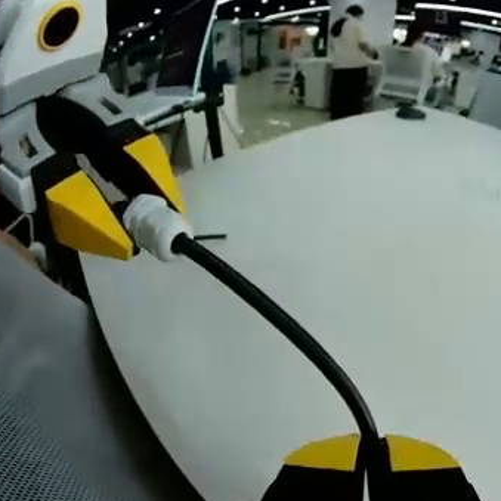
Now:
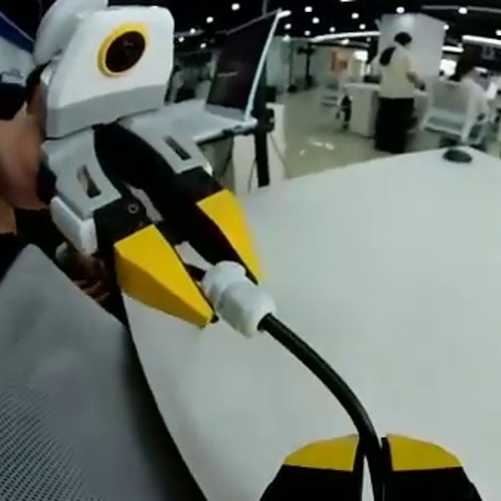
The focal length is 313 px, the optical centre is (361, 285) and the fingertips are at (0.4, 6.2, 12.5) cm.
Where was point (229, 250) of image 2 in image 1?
[153, 187]
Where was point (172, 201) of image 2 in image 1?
[103, 151]
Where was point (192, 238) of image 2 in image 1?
[116, 178]
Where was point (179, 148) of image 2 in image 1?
[112, 106]
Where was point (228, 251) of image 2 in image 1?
[152, 188]
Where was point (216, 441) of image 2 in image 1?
[191, 421]
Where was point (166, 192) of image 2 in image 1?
[98, 145]
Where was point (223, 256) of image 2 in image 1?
[146, 191]
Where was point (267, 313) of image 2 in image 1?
[181, 232]
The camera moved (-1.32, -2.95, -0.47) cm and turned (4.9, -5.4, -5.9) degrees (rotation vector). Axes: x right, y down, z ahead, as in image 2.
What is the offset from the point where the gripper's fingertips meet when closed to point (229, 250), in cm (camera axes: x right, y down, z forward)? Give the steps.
In image 1: (153, 187)
Lens distortion: too large to triangulate
Estimated depth ≈ 13.1 cm
Right of the camera ≈ -5.9 cm
Down from the camera ≈ -1.6 cm
From the fingertips = (right, down, depth) − fingertips = (-5.9, -1.6, 13.1) − (0.4, 6.2, 12.5) = (-6.3, -7.8, 0.6) cm
If I closed now, would that point be between the fingertips? no
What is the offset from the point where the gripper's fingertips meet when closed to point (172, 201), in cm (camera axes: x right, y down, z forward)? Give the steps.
In image 1: (103, 151)
Lens distortion: too large to triangulate
Estimated depth ≈ 13.3 cm
Right of the camera ≈ -9.6 cm
Down from the camera ≈ -4.2 cm
From the fingertips = (right, down, depth) − fingertips = (-9.6, -4.2, 13.3) − (0.4, 6.2, 12.5) = (-10.0, -10.4, 0.8) cm
If I closed now, would that point be between the fingertips? no
